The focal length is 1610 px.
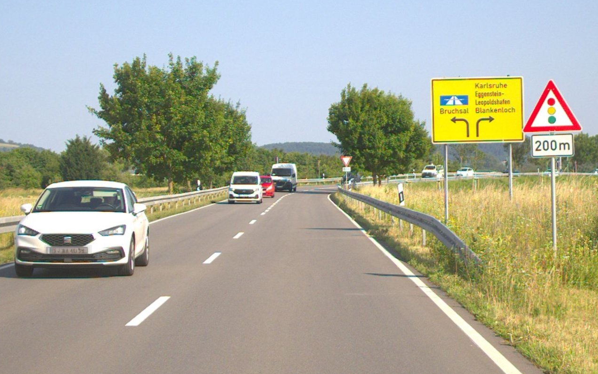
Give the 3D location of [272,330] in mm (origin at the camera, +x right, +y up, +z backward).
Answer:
(-259, -1403, -15867)

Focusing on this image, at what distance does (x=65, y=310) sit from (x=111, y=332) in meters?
2.61

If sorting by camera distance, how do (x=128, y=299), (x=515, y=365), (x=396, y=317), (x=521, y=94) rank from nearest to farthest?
(x=515, y=365)
(x=396, y=317)
(x=128, y=299)
(x=521, y=94)

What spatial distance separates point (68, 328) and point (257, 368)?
3.79 metres

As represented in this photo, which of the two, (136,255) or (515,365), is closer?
(515,365)

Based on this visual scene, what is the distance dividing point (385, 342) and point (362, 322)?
1.88 meters

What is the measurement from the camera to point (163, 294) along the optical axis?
20.8 metres

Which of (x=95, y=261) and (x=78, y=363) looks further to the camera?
(x=95, y=261)

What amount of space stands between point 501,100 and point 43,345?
30.3 meters

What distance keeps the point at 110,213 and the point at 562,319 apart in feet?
35.9

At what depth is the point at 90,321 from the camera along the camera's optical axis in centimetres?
1694

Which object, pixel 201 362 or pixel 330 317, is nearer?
pixel 201 362

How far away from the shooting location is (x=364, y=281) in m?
23.2

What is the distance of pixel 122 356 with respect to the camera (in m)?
13.8

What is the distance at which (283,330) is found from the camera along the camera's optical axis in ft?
52.2

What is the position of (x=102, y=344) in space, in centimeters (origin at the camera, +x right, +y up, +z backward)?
(-178, -142, -1464)

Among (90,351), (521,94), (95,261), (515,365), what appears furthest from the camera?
(521,94)

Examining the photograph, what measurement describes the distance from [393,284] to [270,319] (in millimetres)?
5613

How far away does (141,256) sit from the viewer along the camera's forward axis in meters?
25.2

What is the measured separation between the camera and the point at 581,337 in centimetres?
1458

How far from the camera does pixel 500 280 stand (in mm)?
19531

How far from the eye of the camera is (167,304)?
62.9 ft

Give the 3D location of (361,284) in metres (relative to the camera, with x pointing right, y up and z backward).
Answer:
(0.87, -1.36, -22.63)
